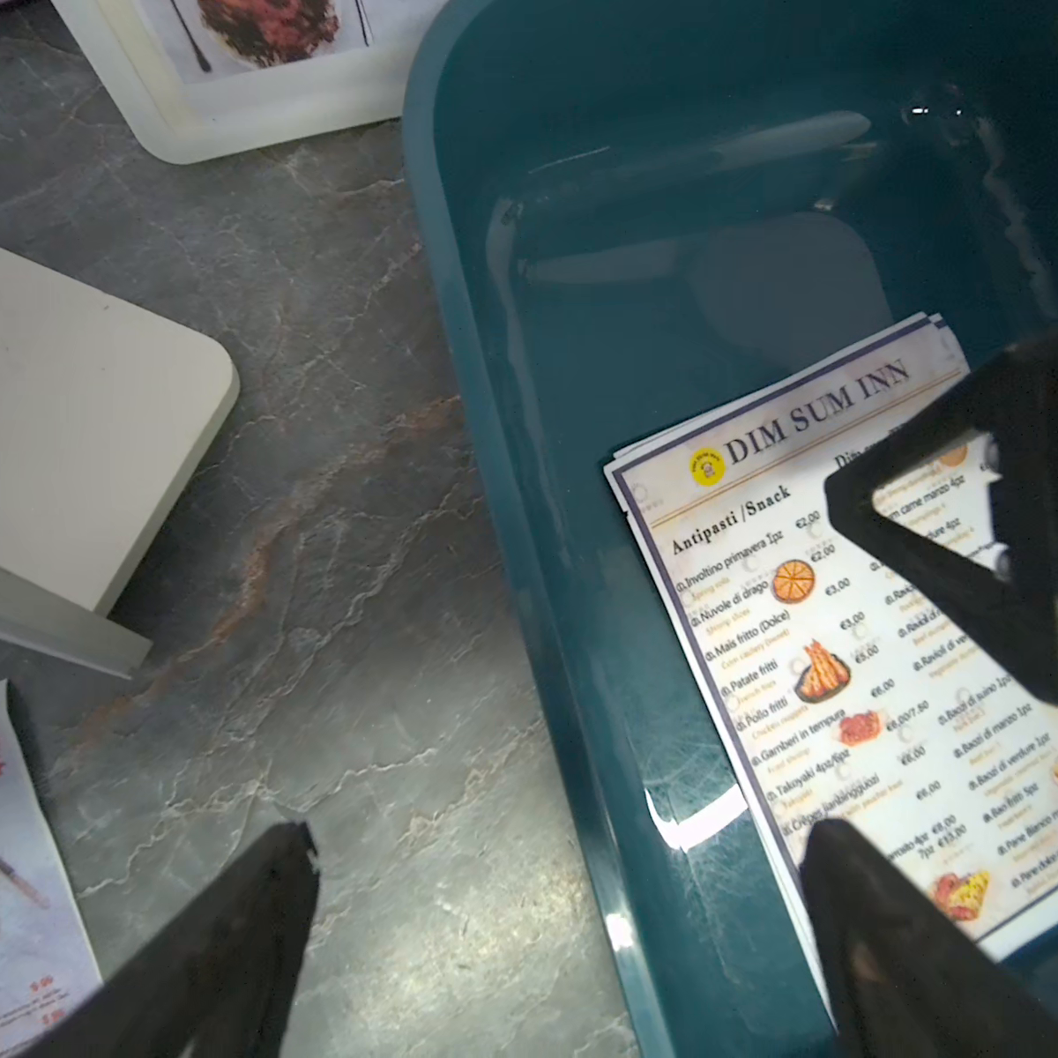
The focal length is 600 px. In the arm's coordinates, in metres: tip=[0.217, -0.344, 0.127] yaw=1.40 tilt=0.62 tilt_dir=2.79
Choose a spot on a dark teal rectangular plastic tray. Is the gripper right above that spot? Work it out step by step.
Dark teal rectangular plastic tray: pixel (706, 185)
Going straight down, the gripper lands at: (504, 725)
Error right in the image: about 0.075 m
Error up in the image: about 0.188 m
Image right, in the arm's axes = (cos(yaw), sin(yaw)) = (cos(1.40), sin(1.40)) = (0.170, 0.985)
Image up, in the arm's axes = (-sin(yaw), cos(yaw)) = (-0.985, 0.170)
Move = error right * image right + error up * image up = 0.075 * (0.170, 0.985) + 0.188 * (-0.985, 0.170) = (-0.172, 0.106) m
New position = tip + move = (0.217, -0.344) + (-0.172, 0.106) = (0.045, -0.238) m
Distance to move = sqrt((-0.172)^2 + 0.106^2) = 0.202 m
Lined up (within 0.02 m)? 0.202 >= 0.02, so no
